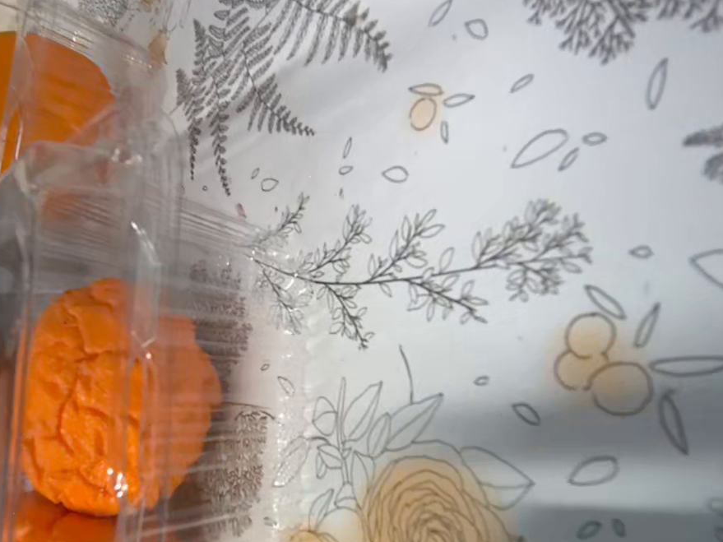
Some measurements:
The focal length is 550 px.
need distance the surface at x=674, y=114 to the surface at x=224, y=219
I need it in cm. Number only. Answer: 13.4
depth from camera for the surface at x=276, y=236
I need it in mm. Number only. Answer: 170
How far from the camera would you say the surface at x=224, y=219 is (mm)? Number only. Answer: 191
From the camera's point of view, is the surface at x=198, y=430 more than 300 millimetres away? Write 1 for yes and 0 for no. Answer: 0
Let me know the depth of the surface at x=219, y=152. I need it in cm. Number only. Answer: 20.0
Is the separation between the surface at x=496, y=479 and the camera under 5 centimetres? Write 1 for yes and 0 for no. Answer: 0
